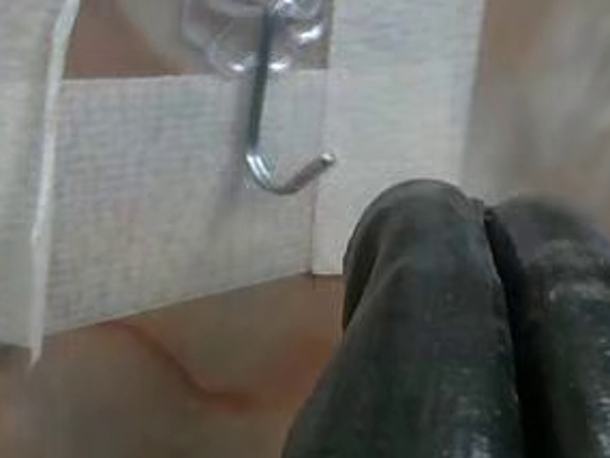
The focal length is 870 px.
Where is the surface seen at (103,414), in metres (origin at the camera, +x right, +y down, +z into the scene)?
(-0.028, 0.026, 0.130)

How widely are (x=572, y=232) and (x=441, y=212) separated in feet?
0.048

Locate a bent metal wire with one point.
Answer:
[262,60]

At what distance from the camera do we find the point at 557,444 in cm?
6.0

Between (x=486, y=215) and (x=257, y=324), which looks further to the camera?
(x=257, y=324)

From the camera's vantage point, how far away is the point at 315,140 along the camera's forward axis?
13.0cm

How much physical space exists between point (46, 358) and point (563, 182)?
10.9 centimetres

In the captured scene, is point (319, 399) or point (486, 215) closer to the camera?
point (319, 399)

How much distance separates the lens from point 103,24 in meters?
0.104

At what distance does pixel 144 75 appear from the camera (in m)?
0.110

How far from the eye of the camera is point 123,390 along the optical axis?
5.14 inches

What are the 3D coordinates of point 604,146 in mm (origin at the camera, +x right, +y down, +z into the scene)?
(66, -18, 183)

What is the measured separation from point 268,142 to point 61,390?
44 millimetres

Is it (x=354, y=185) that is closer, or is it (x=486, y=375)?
(x=486, y=375)

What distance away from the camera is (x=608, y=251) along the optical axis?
8.0 centimetres

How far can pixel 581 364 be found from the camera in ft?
0.207

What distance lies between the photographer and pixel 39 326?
0.117 metres
